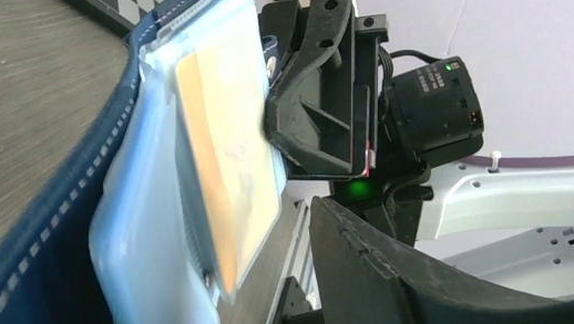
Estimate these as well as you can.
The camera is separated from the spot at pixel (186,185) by 13.5 centimeters.
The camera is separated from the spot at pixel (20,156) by 32.2 centimeters.
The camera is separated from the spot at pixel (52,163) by 34.9 centimeters.
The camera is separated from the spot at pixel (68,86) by 39.8 centimeters.
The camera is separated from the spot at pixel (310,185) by 83.9 centimeters.
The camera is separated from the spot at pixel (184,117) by 12.7 centimeters.
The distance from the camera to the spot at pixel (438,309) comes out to 6.9 centimeters.
